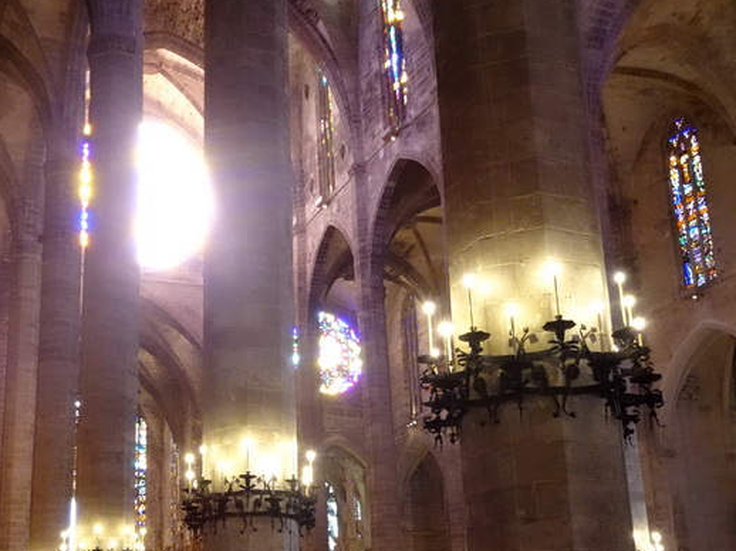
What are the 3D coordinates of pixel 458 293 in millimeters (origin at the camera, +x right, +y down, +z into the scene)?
(727, 153, 8217)

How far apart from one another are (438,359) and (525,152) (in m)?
1.80

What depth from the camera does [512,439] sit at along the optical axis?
24.3 feet

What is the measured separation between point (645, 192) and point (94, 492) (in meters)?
20.0

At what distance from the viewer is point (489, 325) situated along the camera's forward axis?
7856mm

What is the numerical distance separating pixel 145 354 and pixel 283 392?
29.1 metres

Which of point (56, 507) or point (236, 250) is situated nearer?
point (236, 250)

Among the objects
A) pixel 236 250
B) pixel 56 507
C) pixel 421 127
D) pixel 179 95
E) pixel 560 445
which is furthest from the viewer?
pixel 179 95

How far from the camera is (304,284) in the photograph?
33.9m

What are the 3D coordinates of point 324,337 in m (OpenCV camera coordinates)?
(-1.75, 2.49, 39.80)

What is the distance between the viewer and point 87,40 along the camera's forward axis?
85.3 ft

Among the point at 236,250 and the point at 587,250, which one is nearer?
the point at 587,250

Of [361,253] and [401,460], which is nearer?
[361,253]

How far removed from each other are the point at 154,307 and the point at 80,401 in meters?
19.4

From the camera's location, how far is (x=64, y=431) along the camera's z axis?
2186 cm

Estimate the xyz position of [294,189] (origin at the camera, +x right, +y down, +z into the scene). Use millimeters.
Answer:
(-2589, -2974, 35137)

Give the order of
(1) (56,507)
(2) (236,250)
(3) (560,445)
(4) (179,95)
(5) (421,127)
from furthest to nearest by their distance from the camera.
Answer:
(4) (179,95) > (5) (421,127) > (1) (56,507) > (2) (236,250) > (3) (560,445)

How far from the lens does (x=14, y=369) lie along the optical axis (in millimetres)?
27929

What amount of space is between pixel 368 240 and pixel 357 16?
719cm

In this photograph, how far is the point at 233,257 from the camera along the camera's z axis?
1338 cm

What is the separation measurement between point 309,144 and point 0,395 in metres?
13.7

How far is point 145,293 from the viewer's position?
36912 mm

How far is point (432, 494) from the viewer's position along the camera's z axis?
125ft
